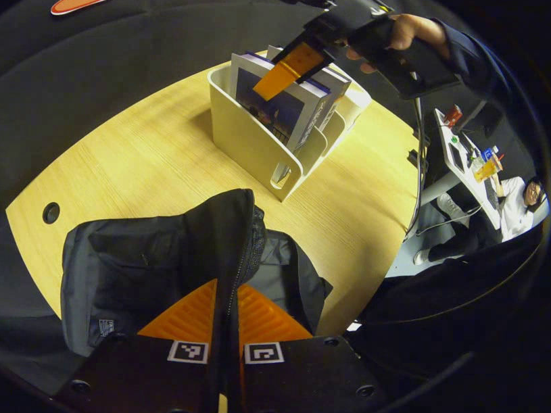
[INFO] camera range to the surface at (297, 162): 324 mm
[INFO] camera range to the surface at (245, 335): 80 mm
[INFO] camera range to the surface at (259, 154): 376 mm
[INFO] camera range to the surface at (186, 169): 424 mm
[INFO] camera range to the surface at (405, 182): 586 mm
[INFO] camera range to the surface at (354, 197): 506 mm
